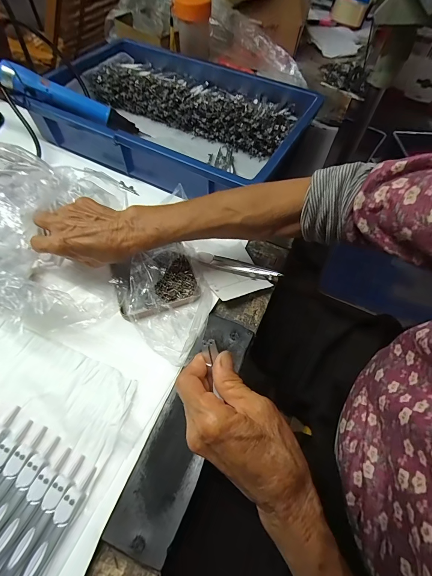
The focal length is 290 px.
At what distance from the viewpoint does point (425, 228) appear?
216 mm

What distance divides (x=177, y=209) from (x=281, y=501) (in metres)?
0.261

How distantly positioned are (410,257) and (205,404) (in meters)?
0.210

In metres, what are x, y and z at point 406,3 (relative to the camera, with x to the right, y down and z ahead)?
(0.329, -0.492, 0.505)

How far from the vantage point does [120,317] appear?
0.327 meters

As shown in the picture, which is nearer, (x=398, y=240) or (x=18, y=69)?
(x=398, y=240)

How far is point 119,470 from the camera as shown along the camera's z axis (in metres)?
0.250

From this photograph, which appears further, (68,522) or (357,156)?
(357,156)

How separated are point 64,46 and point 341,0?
3.722 feet

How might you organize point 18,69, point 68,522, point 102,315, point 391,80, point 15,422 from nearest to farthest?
point 68,522
point 15,422
point 102,315
point 18,69
point 391,80

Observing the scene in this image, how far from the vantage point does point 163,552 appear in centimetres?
22.3

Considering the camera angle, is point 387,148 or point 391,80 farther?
point 387,148

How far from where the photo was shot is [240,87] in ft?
1.831

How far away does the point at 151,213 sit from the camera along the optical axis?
1.009 ft

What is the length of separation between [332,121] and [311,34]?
0.471m

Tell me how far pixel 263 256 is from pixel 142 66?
1.691 ft

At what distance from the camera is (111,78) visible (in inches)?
21.64

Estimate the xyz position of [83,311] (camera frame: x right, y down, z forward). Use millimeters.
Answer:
(-148, 26, 327)

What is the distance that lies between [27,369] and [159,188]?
0.314 meters

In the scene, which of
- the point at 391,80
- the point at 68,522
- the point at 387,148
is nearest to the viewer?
the point at 68,522

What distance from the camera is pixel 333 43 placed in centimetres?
86.1

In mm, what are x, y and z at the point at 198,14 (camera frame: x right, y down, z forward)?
(-37, -572, 611)

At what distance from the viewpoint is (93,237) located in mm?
302
